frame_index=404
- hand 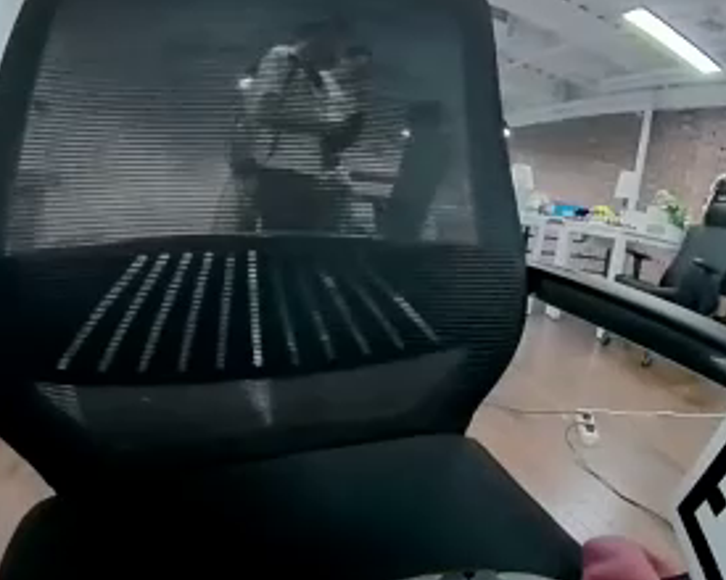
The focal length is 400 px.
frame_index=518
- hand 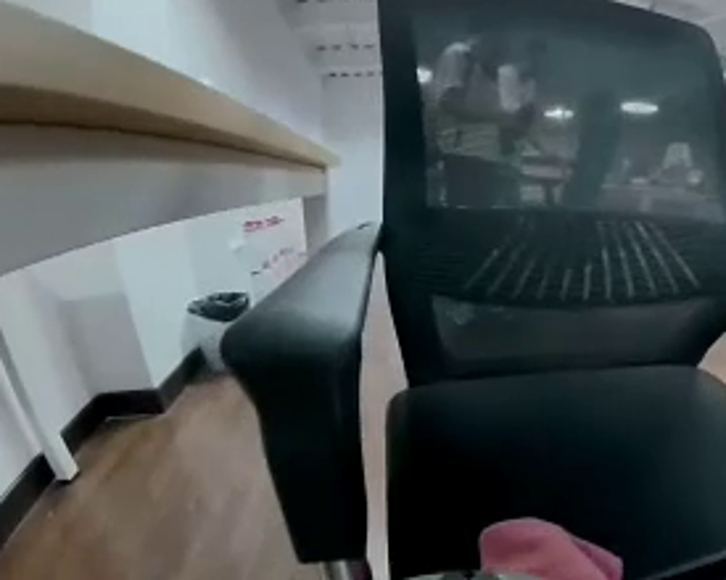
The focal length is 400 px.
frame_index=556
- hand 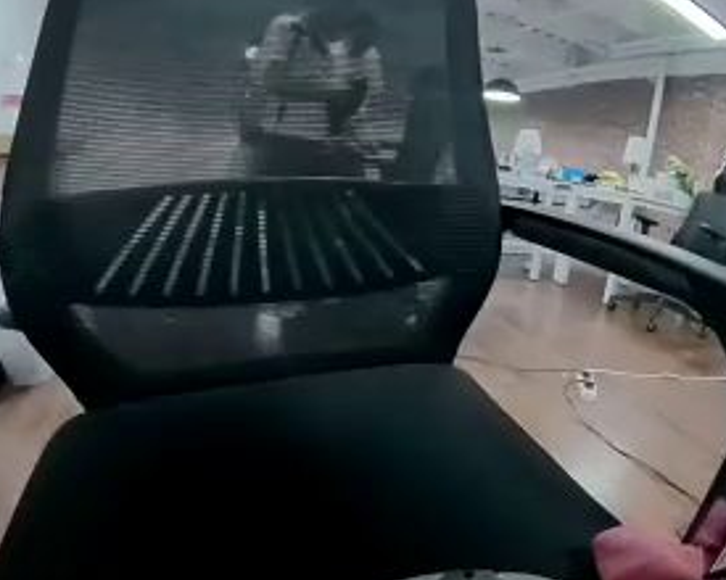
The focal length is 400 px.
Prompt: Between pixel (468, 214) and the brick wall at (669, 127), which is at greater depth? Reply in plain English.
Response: I think the brick wall at (669, 127).

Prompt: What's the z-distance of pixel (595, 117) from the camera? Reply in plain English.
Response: Around 173.8 inches.

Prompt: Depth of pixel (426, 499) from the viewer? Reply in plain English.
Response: Roughly 11.2 inches.

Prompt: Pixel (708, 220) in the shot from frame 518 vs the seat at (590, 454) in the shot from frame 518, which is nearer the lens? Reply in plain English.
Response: The seat at (590, 454) in the shot from frame 518 is in front.

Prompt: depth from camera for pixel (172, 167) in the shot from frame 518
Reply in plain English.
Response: Maybe 9.7 inches.

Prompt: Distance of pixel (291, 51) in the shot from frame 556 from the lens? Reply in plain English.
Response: That's 16.5 inches.

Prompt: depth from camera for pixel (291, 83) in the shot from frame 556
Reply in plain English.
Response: Pixel (291, 83) in the shot from frame 556 sits about 16.4 inches away.

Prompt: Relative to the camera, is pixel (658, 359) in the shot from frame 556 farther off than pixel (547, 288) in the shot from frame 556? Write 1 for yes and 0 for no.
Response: 0

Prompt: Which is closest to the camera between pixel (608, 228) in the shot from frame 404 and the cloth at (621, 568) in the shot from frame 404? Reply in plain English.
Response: The nearer one is the cloth at (621, 568) in the shot from frame 404.

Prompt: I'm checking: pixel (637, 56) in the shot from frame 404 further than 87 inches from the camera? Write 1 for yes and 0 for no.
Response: 1

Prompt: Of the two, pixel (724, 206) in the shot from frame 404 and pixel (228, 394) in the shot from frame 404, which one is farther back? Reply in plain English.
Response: Pixel (724, 206) in the shot from frame 404 is the farther one.

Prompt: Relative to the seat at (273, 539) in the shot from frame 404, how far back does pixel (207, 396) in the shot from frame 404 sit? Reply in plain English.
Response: Around 2.3 inches deeper.

